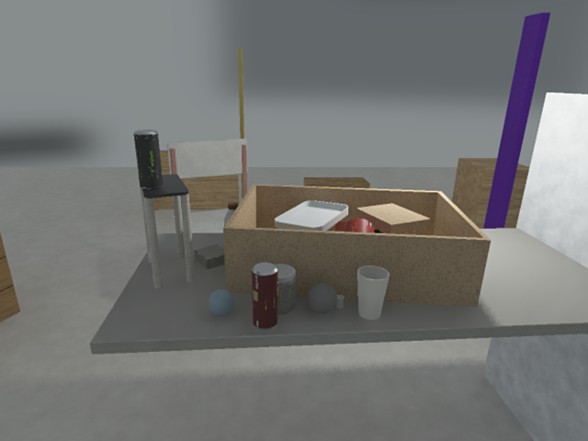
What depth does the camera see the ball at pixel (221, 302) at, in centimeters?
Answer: 84.1
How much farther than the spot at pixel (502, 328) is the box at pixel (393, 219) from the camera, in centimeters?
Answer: 19.3
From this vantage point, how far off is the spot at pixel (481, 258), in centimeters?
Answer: 88.2
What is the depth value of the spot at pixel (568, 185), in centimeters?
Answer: 119.7
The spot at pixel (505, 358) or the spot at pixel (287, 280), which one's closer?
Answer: spot at pixel (287, 280)
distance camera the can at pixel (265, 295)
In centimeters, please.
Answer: 79.2
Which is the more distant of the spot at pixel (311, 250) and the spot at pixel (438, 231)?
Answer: spot at pixel (438, 231)
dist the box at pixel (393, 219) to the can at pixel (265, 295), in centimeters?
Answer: 44.0
